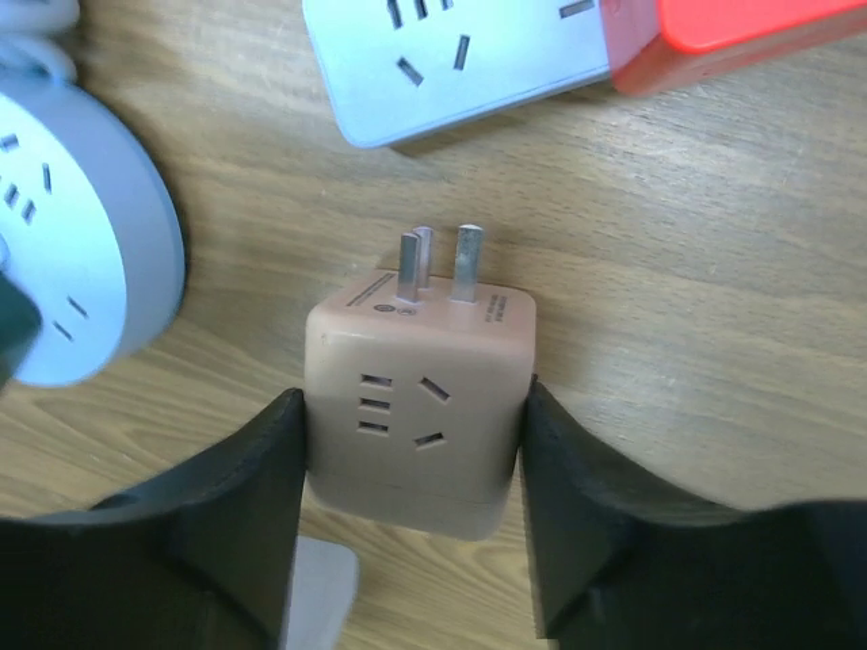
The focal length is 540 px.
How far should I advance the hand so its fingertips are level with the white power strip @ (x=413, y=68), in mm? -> roughly 54 mm
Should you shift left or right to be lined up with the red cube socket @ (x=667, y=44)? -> right
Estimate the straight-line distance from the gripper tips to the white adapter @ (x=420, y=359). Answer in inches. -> roughly 1.3 in
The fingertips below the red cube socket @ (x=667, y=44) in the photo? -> yes
